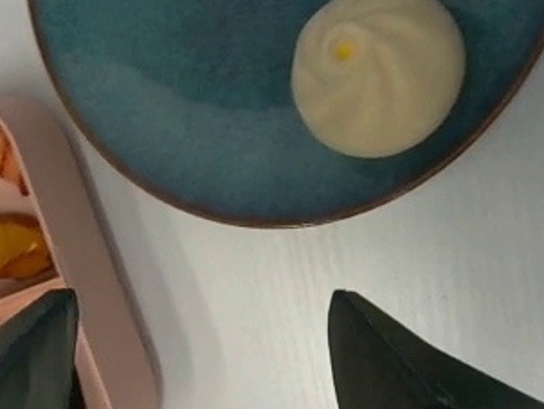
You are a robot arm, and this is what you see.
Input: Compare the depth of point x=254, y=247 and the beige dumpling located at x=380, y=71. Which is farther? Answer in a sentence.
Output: Comparing the beige dumpling located at x=380, y=71 and point x=254, y=247, the more distant object is point x=254, y=247.
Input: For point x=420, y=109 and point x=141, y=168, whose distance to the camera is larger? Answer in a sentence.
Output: Comparing point x=420, y=109 with point x=141, y=168, the object at greater depth is point x=141, y=168.
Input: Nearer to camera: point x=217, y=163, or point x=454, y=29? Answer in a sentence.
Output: In the depth comparison of point x=217, y=163 and point x=454, y=29, the closer one is point x=454, y=29.
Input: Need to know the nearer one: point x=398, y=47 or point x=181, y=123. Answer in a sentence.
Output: Of point x=398, y=47 and point x=181, y=123, the one in front from the camera's view is point x=398, y=47.
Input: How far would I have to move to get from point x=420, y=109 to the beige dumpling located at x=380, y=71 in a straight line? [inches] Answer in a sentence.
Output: The Euclidean distance from point x=420, y=109 to the beige dumpling located at x=380, y=71 measures 0.7 inches.
